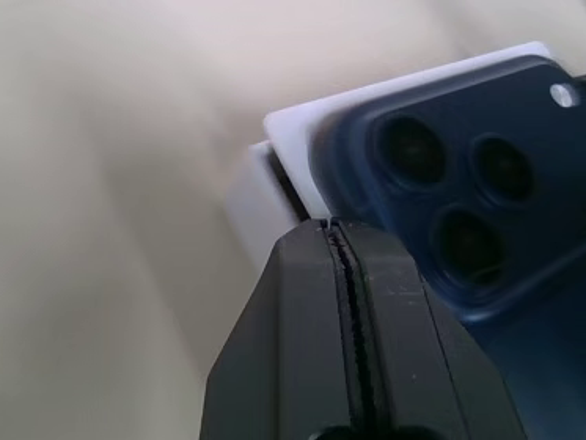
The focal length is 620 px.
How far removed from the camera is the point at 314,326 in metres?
0.068

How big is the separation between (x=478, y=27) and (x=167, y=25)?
101 millimetres

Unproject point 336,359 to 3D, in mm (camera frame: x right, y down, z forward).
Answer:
(5, 15, 66)

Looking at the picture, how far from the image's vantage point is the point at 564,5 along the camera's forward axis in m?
0.217

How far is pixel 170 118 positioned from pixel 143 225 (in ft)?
0.086

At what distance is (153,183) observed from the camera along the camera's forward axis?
0.124 m

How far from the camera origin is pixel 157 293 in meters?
0.115

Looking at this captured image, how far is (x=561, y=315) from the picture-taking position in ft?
0.394

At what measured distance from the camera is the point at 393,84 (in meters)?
0.127

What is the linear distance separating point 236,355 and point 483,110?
8.5cm

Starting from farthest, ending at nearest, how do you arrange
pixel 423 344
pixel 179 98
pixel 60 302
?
pixel 179 98 > pixel 60 302 > pixel 423 344

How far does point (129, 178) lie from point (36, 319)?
0.033 metres

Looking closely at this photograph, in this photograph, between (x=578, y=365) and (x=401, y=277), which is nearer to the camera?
(x=401, y=277)

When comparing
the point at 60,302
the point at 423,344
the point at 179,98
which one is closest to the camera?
the point at 423,344

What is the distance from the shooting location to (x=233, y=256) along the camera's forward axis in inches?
4.85

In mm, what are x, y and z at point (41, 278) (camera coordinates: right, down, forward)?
(-44, 10, 108)

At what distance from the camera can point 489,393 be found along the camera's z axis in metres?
0.065

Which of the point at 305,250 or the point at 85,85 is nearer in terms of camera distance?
the point at 305,250

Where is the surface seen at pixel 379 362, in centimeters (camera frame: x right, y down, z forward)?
(0.9, 1.5, 6.6)

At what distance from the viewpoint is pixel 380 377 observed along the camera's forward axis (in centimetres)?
6.4

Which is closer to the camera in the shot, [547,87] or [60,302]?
[60,302]

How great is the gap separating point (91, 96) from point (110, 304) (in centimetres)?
4.5

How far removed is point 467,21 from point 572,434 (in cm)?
12.6
